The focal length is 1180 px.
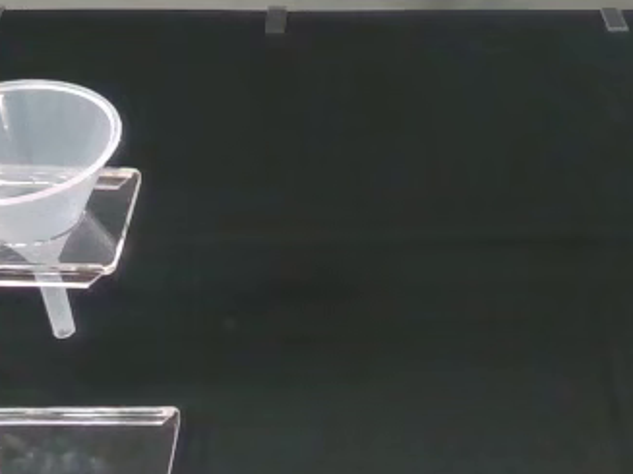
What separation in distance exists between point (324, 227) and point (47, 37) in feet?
1.176

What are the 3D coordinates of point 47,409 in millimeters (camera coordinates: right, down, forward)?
(-153, 99, 688)

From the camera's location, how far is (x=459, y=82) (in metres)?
0.971

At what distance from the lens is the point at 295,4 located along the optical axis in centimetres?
142.2

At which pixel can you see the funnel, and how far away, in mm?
(14, 163), 547 mm

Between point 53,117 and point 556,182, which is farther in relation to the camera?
point 556,182

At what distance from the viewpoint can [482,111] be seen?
3.069 ft

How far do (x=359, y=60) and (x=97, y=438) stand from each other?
45.1 cm

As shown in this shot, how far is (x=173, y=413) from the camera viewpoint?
680 mm

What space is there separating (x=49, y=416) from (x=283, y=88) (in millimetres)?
384

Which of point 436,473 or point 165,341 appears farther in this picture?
point 165,341

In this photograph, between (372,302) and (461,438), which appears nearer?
(461,438)

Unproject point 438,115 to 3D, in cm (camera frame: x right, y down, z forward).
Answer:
(9.6, -9.7, 93.2)

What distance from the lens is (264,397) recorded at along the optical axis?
69.1 centimetres

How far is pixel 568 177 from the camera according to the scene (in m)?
0.861

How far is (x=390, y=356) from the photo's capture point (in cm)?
71.5

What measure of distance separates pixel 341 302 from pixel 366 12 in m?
0.399

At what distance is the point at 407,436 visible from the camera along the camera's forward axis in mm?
663
